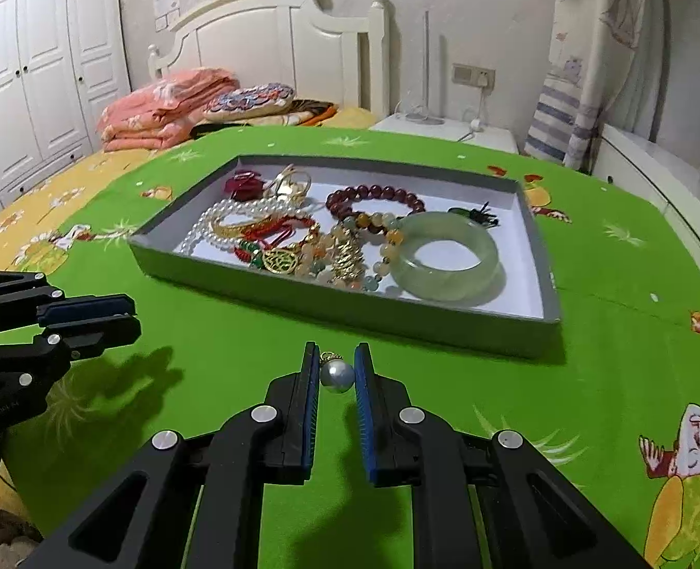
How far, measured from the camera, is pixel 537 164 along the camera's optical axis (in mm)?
373

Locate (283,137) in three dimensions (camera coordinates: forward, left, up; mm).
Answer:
(465, 104, 235)

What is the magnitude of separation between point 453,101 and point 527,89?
32.4cm

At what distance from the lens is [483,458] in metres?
0.07

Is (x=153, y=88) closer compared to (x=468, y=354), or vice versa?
(x=468, y=354)

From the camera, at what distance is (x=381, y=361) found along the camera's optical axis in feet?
0.54

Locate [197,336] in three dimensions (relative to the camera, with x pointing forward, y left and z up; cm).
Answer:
(17.7, 9.3, -3.2)

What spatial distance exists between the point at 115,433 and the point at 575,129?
3.174 ft

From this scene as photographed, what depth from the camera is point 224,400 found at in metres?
0.15

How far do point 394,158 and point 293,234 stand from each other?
0.20 metres

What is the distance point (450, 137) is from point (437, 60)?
0.43 meters

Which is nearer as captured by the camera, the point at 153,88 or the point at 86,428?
the point at 86,428

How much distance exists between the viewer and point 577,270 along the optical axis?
208 millimetres

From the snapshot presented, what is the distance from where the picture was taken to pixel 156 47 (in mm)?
1368

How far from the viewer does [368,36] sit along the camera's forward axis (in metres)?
1.01

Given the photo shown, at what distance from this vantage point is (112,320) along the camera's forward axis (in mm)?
128

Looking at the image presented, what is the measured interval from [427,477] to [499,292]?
6.37 inches

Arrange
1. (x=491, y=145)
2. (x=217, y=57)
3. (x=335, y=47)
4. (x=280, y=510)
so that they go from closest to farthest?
1. (x=280, y=510)
2. (x=491, y=145)
3. (x=335, y=47)
4. (x=217, y=57)

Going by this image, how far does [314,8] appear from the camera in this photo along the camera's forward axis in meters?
0.99

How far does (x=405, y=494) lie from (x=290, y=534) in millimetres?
51

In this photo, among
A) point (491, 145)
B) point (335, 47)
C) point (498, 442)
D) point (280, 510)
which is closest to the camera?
point (498, 442)

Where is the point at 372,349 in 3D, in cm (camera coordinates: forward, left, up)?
(16.9, -1.2, -3.5)

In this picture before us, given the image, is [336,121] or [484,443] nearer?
[484,443]
